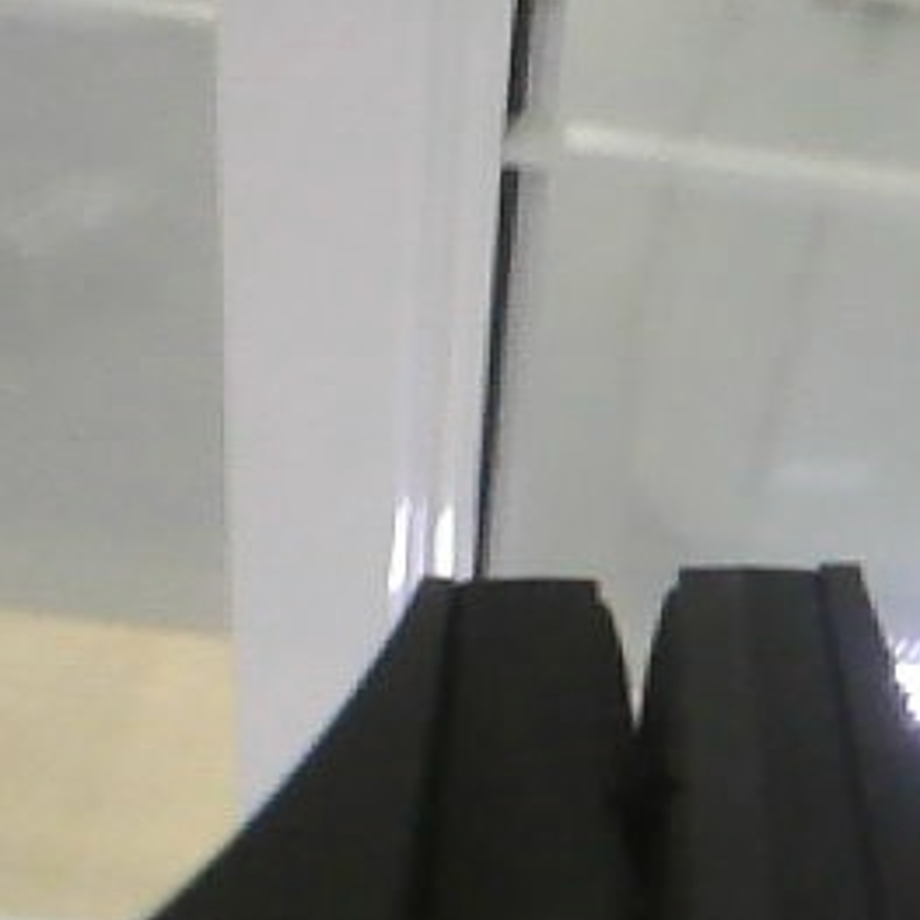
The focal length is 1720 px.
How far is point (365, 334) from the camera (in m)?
0.51
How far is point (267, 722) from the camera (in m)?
0.61
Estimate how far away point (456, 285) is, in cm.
50.1
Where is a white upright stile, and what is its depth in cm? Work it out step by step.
Location: (362, 117)
Edges: (218, 148), (498, 148)
Size in pixels = 498 - 218 = 280 px
Actual size ≈ 7.8 cm
Distance from the camera = focal length * actual size / size in pixels = 1720 * 7.8 / 280 = 47.9 cm
